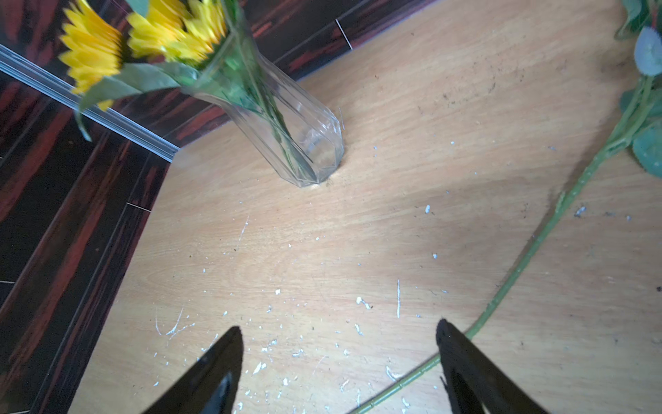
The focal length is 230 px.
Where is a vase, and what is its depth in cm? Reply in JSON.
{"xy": [290, 127], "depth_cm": 27.7}
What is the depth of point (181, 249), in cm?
48.8
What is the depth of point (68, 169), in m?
0.596
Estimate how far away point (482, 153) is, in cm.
22.8
